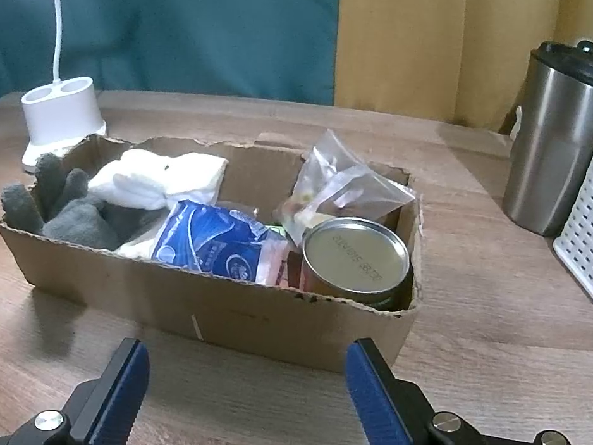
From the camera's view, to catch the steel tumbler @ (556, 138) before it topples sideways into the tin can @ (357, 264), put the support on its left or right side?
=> left
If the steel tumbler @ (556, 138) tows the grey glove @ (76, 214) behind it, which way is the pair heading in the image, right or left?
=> right
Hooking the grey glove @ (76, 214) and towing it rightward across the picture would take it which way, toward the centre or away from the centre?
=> toward the centre
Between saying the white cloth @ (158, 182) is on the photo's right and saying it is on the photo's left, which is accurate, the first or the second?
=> the second
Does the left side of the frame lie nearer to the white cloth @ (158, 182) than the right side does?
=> yes
